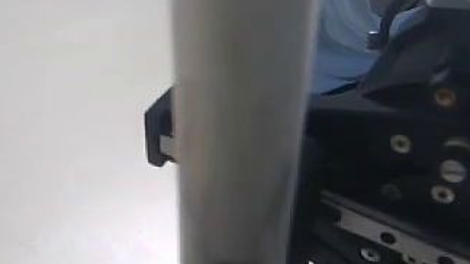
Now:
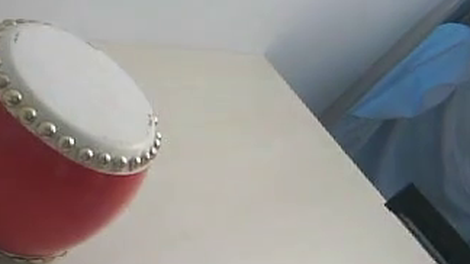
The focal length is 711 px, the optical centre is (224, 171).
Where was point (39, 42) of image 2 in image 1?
out of view
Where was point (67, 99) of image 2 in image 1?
out of view
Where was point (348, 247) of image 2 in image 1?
hidden
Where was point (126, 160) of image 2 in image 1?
out of view
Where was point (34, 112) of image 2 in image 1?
out of view
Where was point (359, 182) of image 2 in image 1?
hidden
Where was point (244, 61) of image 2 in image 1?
out of view
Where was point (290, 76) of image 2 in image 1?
out of view
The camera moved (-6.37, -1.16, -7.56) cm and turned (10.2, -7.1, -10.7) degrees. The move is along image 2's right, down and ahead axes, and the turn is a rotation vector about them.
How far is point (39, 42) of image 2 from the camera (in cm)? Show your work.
Same point in image 1: out of view, so can't triangulate
Depth by eye ≈ 42.8 cm
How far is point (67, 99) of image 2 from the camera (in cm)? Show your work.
Same point in image 1: out of view, so can't triangulate
Depth by eye ≈ 40.7 cm
